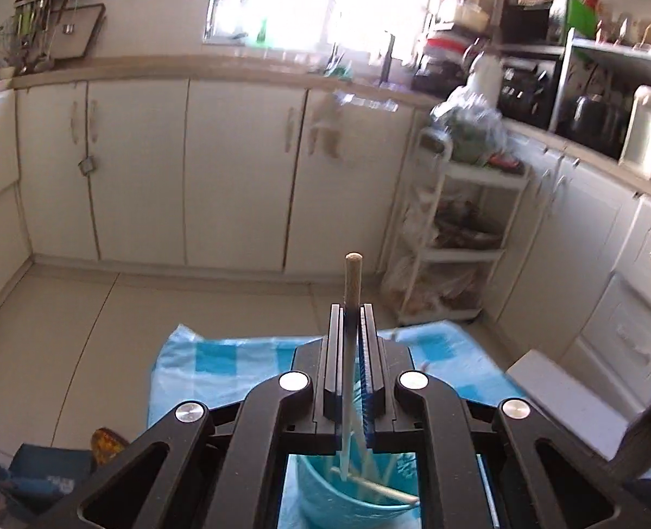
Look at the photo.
(1) From this vantage point, how far off is pixel (209,323)? In centimetres, please.
Solution: It's about 106.5 centimeters away.
(2) Next: pixel (327,89) or pixel (162,285), which is closer to the camera?
Solution: Pixel (327,89), it seems.
(3) Which is nearer in depth, pixel (418,91) or pixel (204,296)?
Solution: It looks like pixel (204,296) is nearer.
(4) Tell me the distance between the camera and pixel (485,267). In centimetres, please.
Solution: Close to 116.2 centimeters.
(5) How far is pixel (294,270) from where the picture was taken? In centimetres, please.
Solution: 126.4 centimeters or so.
(6) Tell me the distance between pixel (327,89) and pixel (162,285). In centimetres, please.
Solution: My estimate is 91.1 centimeters.
